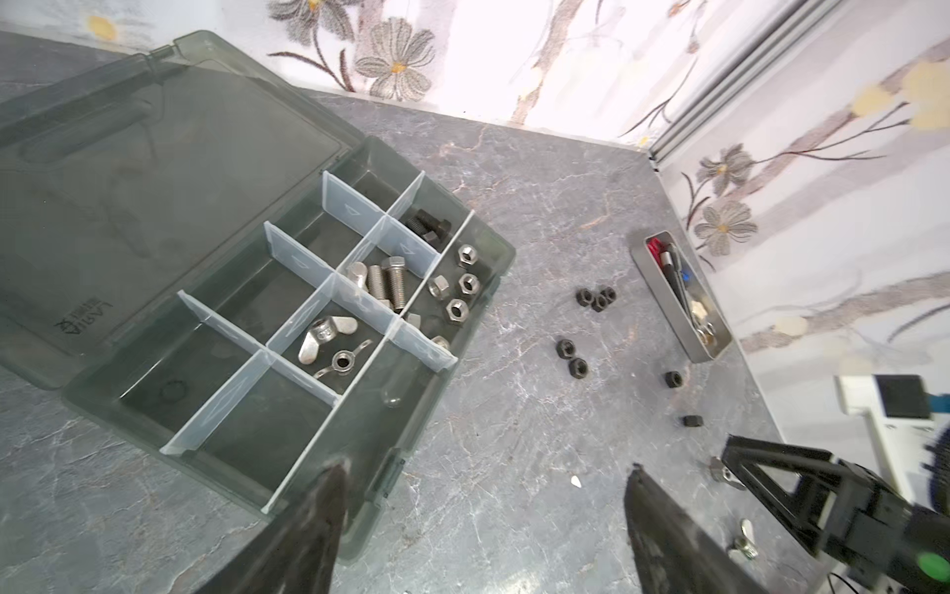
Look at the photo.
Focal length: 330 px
Does the tool tray located at (199,203) sit on the left-hand side of the gripper in this picture? Answer: Yes.
How far to go forward till I'm level with the tool tray located at (199,203) (mm)? Leave out the unit. Answer: 239
